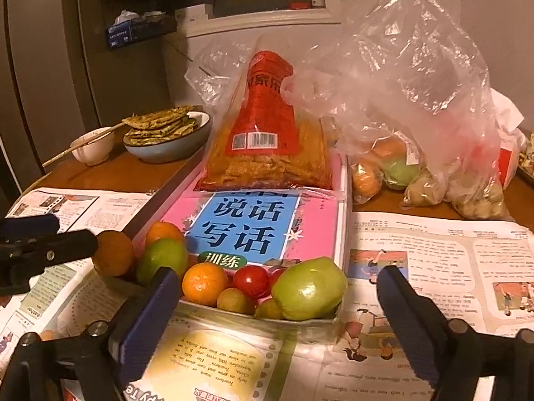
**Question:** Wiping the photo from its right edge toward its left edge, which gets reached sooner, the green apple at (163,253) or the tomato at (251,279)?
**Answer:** The tomato

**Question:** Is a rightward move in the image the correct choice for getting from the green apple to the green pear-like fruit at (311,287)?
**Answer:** Yes

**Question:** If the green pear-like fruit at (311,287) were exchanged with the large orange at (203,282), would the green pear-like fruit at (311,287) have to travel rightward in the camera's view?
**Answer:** No

